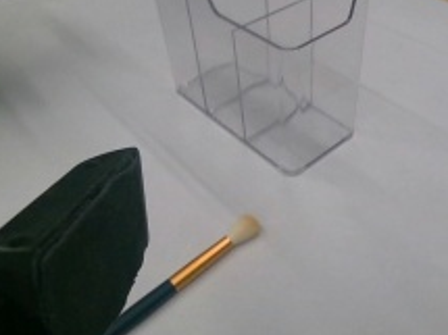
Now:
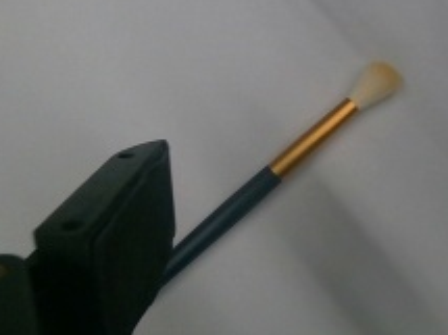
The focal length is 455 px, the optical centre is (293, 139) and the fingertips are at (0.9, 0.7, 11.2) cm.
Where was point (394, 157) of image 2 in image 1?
[260, 272]
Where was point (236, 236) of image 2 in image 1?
out of view
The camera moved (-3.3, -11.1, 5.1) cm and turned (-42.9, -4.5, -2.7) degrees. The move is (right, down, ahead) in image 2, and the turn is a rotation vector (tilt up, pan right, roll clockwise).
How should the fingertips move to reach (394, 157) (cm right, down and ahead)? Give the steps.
Match in image 1: (260, 272)
Lens distortion: small
Without the rotation = (260, 272) rotated by (42.9, 4.5, 2.7) degrees = (299, -90)
Parallax in y = -90 - 157 = -247 px
Pixels from centre = -90 - 139 = -229 px
Depth = (focal length · move down - pixels from centre · move ahead) / parallax = (455 · (-11.1) - (-229) · 5.1) / (-247) = (-5050.5 - (-1167.9)) / (-247) = -3882.6 / (-247) = 15.7 cm
Right of the camera = (x - centre x) · depth / focal length = (394 - 293) · 15.7 / 455 = 3.5 cm
Down from the camera = (y - centre y) · depth / focal length = (157 - 139) · 15.7 / 455 = 0.6 cm
From the fingertips = (right, down, depth) - fingertips = (3.5, 0.6, 15.7) - (0.9, 0.7, 11.2) = (2.6, -0.1, 4.5) cm
Between the fingers? no
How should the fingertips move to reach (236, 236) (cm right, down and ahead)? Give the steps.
Match in image 1: out of view, so can't triangulate
Depth by eye ≈ 15.9 cm
Right of the camera = (x - centre x) · depth / focal length = (236 - 293) · 15.9 / 455 = -2.0 cm
Down from the camera = (y - centre y) · depth / focal length = (236 - 139) · 15.9 / 455 = 3.4 cm
From the fingertips = (right, down, depth) - fingertips = (-2.0, 3.4, 15.9) - (0.9, 0.7, 11.2) = (-2.9, 2.7, 4.7) cm
Between the fingers? no
